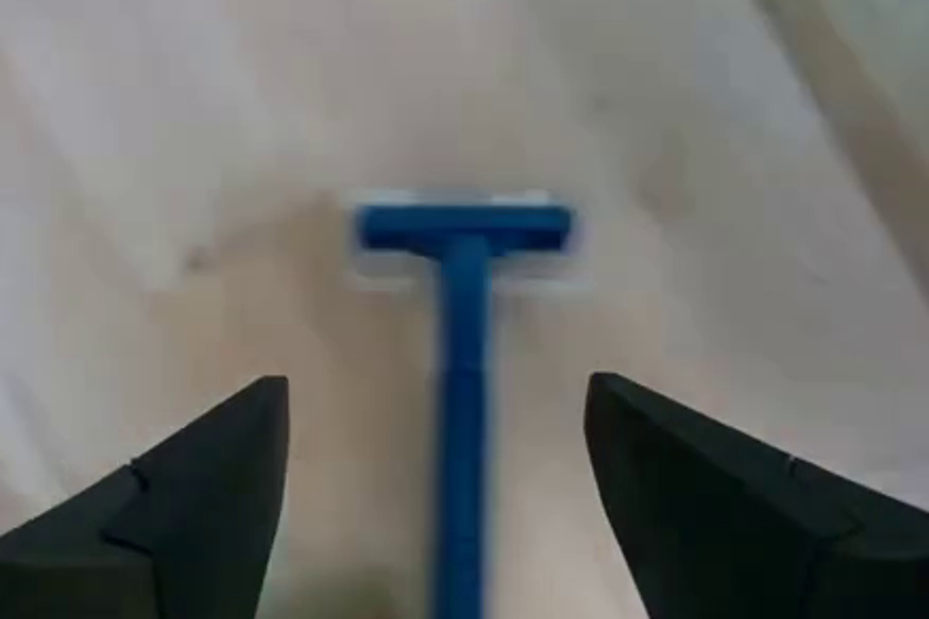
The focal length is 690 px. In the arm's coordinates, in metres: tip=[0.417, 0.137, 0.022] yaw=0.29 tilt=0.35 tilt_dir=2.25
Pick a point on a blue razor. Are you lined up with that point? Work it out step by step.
Blue razor: at (459, 342)
Going straight down, the gripper lands at: (457, 389)
Error right in the picture ≈ 0.001 m
Error up in the picture ≈ 0.009 m
Picture right, in the arm's axes = (cos(yaw), sin(yaw)) = (cos(0.29), sin(0.29)) = (0.958, 0.286)
Picture up, in the arm's axes = (-sin(yaw), cos(yaw)) = (-0.286, 0.958)
Move = error right · picture right + error up · picture up = 0.001 · (0.958, 0.286) + 0.009 · (-0.286, 0.958) = (-0.002, 0.009) m
New position = tip + move = (0.417, 0.137) + (-0.002, 0.009) = (0.415, 0.146) m
Length of the move = √((-0.002)² + 0.009²) = 0.009 m
Lined up (within 0.02 m)? 0.009 < 0.02, so yes
